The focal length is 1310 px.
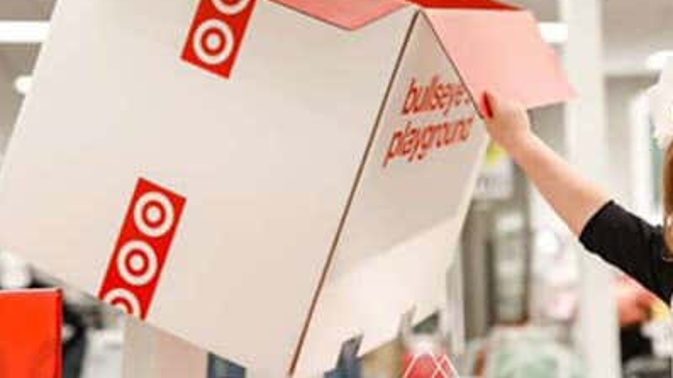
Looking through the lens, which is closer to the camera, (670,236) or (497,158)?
(670,236)

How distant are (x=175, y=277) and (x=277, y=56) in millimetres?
305

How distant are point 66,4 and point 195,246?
1.17 ft

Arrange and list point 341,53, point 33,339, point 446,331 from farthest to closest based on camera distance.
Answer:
point 446,331 > point 341,53 > point 33,339

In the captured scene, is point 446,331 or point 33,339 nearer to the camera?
point 33,339

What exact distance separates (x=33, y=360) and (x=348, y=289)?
0.47m

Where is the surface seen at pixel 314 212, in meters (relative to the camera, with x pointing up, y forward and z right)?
(-0.03, 1.59, -0.03)

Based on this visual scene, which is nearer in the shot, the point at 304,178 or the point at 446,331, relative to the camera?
the point at 304,178

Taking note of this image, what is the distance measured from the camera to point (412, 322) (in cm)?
213

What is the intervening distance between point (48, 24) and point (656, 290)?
917 mm

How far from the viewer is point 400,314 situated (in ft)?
6.28

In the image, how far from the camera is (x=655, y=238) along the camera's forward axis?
184 cm

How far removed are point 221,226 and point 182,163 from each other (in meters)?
0.09

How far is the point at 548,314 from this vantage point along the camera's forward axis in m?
11.5

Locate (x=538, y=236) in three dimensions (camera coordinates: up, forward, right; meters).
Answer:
(-0.41, 11.29, 1.75)

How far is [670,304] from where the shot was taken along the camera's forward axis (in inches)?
71.1

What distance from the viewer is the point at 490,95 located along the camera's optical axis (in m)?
1.71

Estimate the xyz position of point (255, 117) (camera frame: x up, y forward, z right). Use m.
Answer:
(0.09, 1.61, -0.10)

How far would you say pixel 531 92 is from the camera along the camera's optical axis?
1.80 m

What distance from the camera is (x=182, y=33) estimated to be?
64.5 inches

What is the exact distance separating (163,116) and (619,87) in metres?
12.0

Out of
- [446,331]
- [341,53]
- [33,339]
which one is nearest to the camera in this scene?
[33,339]

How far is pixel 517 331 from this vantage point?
25.5ft
